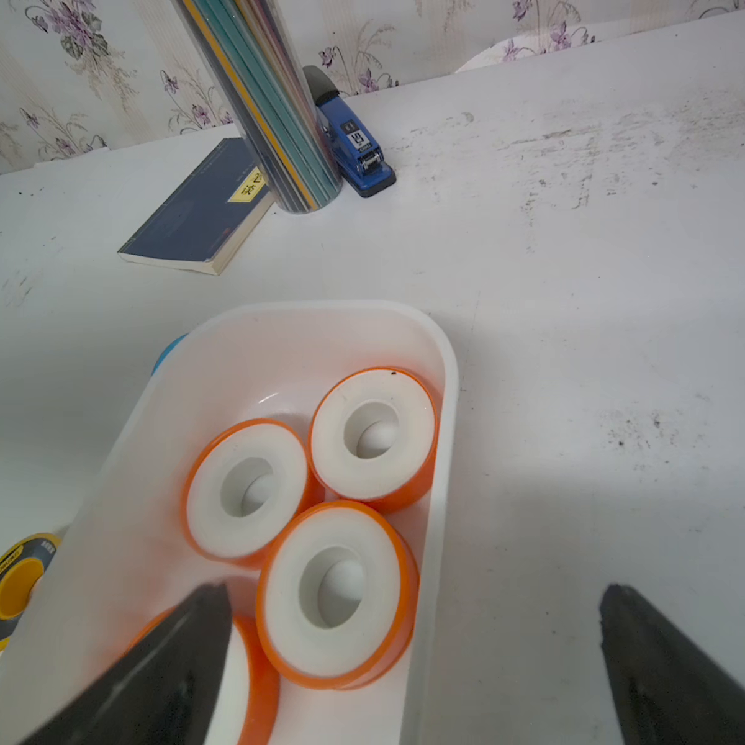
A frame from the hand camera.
how far do the fingers have to go forward to get to the orange-rimmed roll at (x=336, y=591)
I need it in cm.
=> 7.4
what sideways move puts the gripper in line with the orange-rimmed roll at (x=336, y=591)? I need it in cm. Use signs: + is right.
=> -3.4
